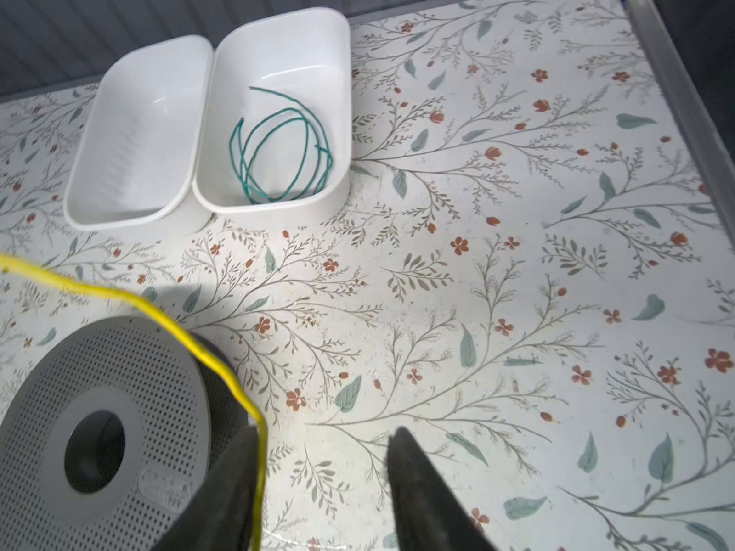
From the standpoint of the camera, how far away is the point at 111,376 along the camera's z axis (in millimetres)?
233

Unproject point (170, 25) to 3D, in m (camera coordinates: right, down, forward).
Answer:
(-0.305, -0.363, 0.433)

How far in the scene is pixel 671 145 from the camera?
0.329 m

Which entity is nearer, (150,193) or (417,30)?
(150,193)

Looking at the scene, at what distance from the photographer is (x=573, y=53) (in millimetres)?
372

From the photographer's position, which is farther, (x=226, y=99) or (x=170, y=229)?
(x=226, y=99)

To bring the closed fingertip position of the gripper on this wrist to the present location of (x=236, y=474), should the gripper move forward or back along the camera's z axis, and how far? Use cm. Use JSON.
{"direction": "back", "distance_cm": 2.4}

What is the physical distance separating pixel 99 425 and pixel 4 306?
0.865 feet

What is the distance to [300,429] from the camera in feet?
0.899

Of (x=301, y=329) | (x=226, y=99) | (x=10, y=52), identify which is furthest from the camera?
(x=10, y=52)

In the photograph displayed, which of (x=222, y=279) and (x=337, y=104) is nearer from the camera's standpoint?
(x=222, y=279)

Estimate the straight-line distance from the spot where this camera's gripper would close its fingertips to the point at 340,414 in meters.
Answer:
0.194

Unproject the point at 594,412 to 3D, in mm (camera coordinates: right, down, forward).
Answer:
(171, 98, 266)

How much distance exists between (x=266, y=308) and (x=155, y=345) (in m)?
0.103

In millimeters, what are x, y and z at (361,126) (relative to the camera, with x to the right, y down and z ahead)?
(-9, -167, 368)

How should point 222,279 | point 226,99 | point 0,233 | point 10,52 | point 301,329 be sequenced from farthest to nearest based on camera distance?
point 10,52 → point 0,233 → point 226,99 → point 222,279 → point 301,329

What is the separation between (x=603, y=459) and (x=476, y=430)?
87mm

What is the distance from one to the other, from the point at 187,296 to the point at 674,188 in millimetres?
482

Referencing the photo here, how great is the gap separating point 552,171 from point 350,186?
0.660 feet

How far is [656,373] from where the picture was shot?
0.891 feet

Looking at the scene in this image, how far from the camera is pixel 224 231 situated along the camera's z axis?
1.122 feet

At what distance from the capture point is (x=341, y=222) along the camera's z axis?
1.093 ft

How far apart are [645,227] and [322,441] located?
33.3 cm

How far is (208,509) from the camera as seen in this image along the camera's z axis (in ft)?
0.199

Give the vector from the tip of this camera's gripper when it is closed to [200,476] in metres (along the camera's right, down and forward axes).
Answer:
(-0.104, 0.085, 0.113)

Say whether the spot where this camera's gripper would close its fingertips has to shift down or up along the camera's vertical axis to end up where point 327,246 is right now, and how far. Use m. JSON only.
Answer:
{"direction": "up", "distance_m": 0.077}

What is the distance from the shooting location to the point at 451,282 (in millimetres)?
305
